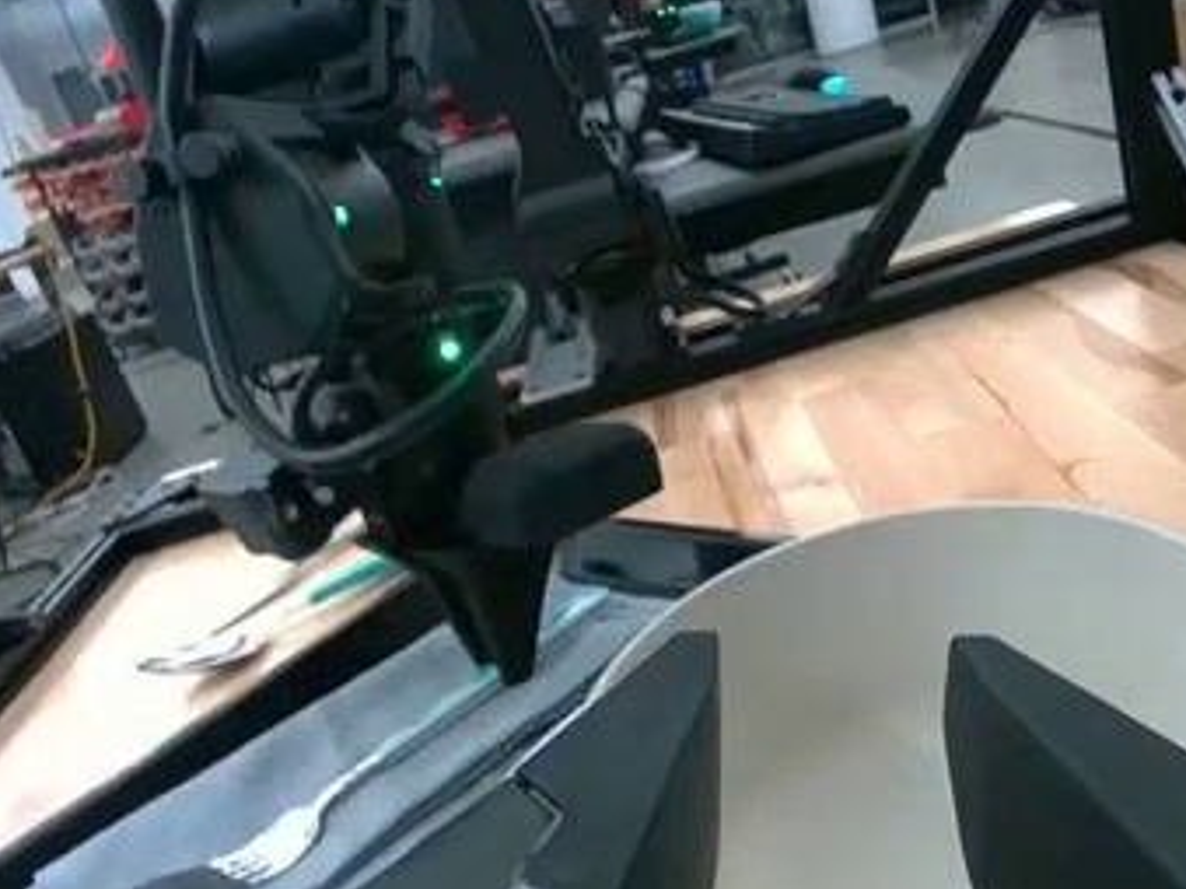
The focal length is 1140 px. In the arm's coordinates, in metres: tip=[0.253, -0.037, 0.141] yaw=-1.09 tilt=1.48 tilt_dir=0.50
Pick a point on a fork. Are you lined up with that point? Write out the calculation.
Fork: at (316, 824)
Spot straight below the gripper: below the picture
Offset right in the picture ≈ -0.207 m
Offset up in the picture ≈ 0.215 m
Picture right, in the arm's axes = (cos(yaw), sin(yaw)) = (cos(-1.09), sin(-1.09)) = (0.462, -0.887)
Picture up, in the arm's axes = (-sin(yaw), cos(yaw)) = (0.887, 0.462)
Move = offset right × picture right + offset up × picture up = -0.207 × (0.462, -0.887) + 0.215 × (0.887, 0.462) = (0.095, 0.283) m
Goal = tip + move = (0.253, -0.037) + (0.095, 0.283) = (0.348, 0.246) m
Distance to move = √(0.095² + 0.283²) = 0.299 m
Lined up (within 0.02 m)? 0.299 ≥ 0.02, so no
